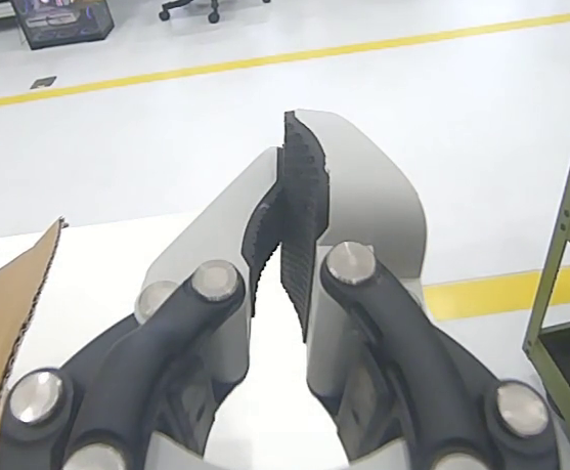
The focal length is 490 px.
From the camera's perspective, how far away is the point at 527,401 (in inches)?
2.88

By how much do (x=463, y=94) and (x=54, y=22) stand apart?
2.266m

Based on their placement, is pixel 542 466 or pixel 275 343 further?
pixel 275 343

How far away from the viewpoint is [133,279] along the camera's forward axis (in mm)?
510

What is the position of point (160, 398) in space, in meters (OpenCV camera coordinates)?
(-0.019, 0.024, 0.077)

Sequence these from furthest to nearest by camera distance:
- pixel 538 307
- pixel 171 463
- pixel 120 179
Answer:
pixel 120 179 → pixel 538 307 → pixel 171 463

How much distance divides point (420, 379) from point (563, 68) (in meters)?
2.179

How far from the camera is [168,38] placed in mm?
2572

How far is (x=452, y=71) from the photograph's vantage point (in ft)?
6.370

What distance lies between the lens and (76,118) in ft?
6.773

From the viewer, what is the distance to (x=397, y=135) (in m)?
1.677

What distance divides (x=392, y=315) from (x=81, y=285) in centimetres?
48.9

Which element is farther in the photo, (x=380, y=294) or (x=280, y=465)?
(x=280, y=465)

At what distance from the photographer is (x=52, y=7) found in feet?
8.498

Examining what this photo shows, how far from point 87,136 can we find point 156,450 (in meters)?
2.076

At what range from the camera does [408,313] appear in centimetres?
8.4

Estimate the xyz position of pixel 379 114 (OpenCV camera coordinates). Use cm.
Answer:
(33.8, -44.5, 178.7)

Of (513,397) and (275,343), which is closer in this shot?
(513,397)

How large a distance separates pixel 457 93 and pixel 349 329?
1.919 m

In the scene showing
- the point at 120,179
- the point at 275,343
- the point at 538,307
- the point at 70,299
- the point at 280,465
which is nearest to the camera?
the point at 280,465

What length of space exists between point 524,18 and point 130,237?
2.350 meters

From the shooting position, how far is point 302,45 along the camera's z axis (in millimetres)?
2306

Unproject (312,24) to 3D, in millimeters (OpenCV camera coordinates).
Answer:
(128, -1109, 2470)
